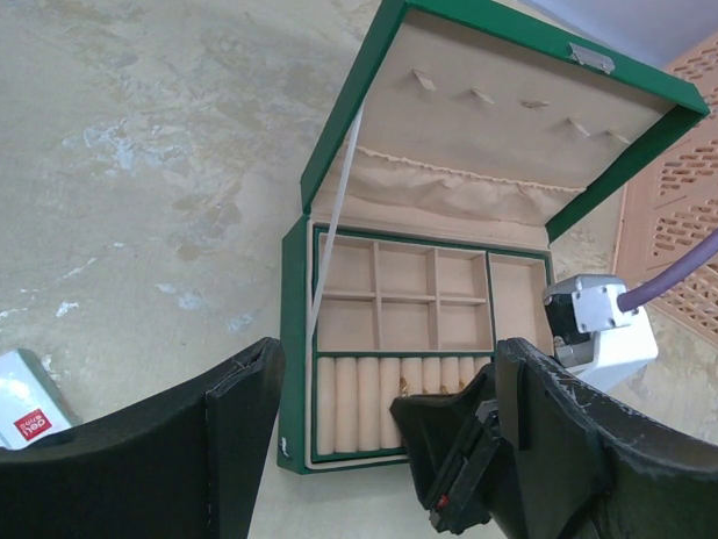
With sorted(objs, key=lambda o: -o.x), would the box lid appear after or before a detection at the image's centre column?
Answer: Before.
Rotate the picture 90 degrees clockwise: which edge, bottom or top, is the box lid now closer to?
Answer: Bottom.
